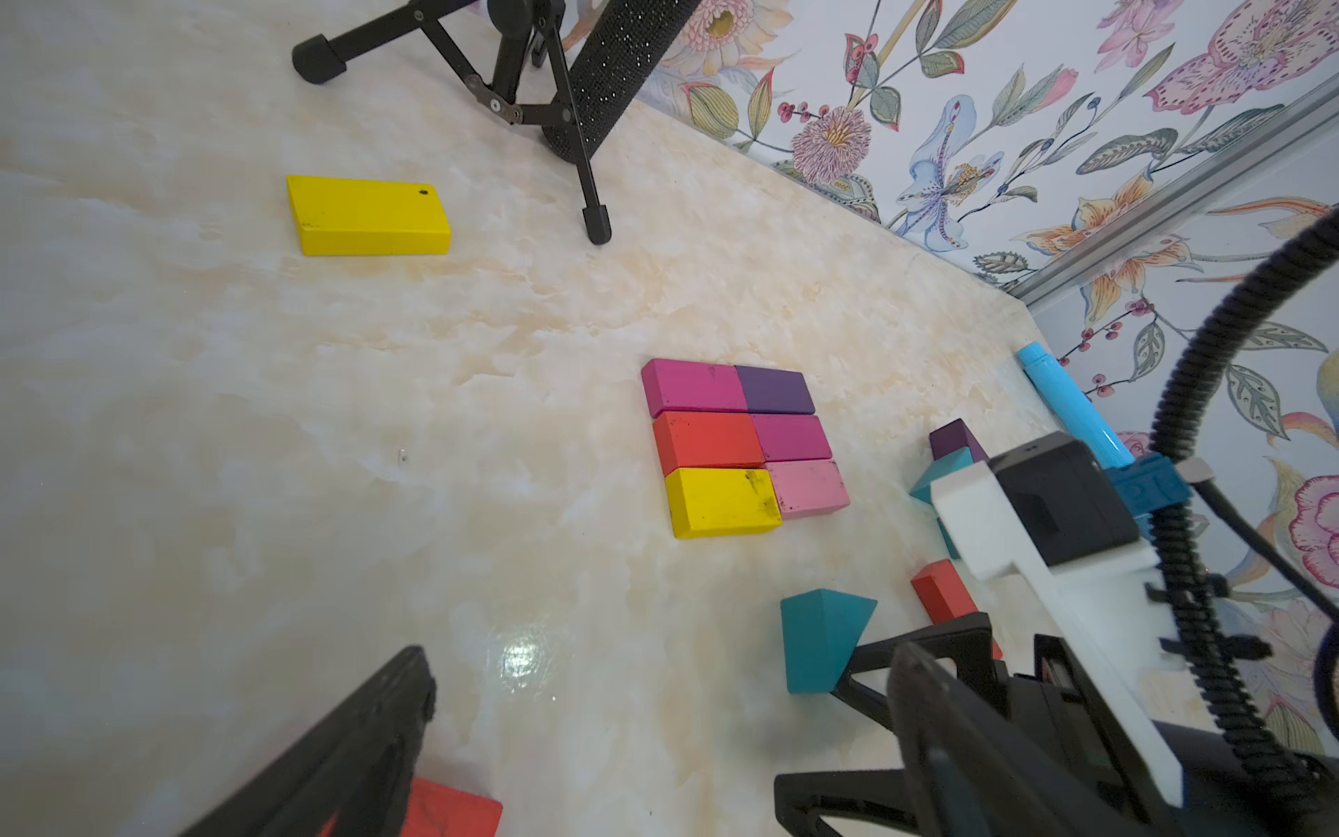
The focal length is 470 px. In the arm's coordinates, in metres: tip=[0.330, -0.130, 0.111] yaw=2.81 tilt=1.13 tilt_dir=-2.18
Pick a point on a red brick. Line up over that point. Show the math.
Red brick: pixel (448, 808)
Where the gripper would land: (525, 703)
Error right in the picture ~ -0.022 m
Error up in the picture ~ -0.026 m
Picture right, in the arm's axes = (cos(yaw), sin(yaw)) = (cos(2.81), sin(2.81)) = (-0.946, 0.326)
Picture up, in the arm's axes = (-sin(yaw), cos(yaw)) = (-0.326, -0.946)
Move = error right * picture right + error up * picture up = -0.022 * (-0.946, 0.326) + (-0.026) * (-0.326, -0.946) = (0.029, 0.017) m
New position = tip + move = (0.330, -0.130) + (0.029, 0.017) = (0.359, -0.113) m
Distance to move = sqrt(0.029**2 + 0.017**2) = 0.034 m
Lined up to begin with (within 0.02 m)? 0.034 >= 0.02, so no
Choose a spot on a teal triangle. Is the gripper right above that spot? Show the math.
Teal triangle: pixel (821, 637)
Where the gripper would land: (525, 703)
Error right in the picture ~ 0.122 m
Error up in the picture ~ 0.025 m
Picture right, in the arm's axes = (cos(yaw), sin(yaw)) = (cos(2.81), sin(2.81)) = (-0.946, 0.326)
Picture up, in the arm's axes = (-sin(yaw), cos(yaw)) = (-0.326, -0.946)
Move = error right * picture right + error up * picture up = 0.122 * (-0.946, 0.326) + 0.025 * (-0.326, -0.946) = (-0.124, 0.016) m
New position = tip + move = (0.330, -0.130) + (-0.124, 0.016) = (0.206, -0.114) m
Distance to move = sqrt((-0.124)**2 + 0.016**2) = 0.125 m
Lined up (within 0.02 m)? 0.125 >= 0.02, so no
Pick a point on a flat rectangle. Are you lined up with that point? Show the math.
Flat rectangle: pixel (740, 445)
Where the gripper would land: (525, 703)
Error right in the picture ~ 0.097 m
Error up in the picture ~ 0.117 m
Picture right, in the arm's axes = (cos(yaw), sin(yaw)) = (cos(2.81), sin(2.81)) = (-0.946, 0.326)
Picture up, in the arm's axes = (-sin(yaw), cos(yaw)) = (-0.326, -0.946)
Move = error right * picture right + error up * picture up = 0.097 * (-0.946, 0.326) + 0.117 * (-0.326, -0.946) = (-0.130, -0.079) m
New position = tip + move = (0.330, -0.130) + (-0.130, -0.079) = (0.200, -0.209) m
Distance to move = sqrt((-0.130)**2 + (-0.079)**2) = 0.152 m
Lined up (within 0.02 m)? 0.152 >= 0.02, so no
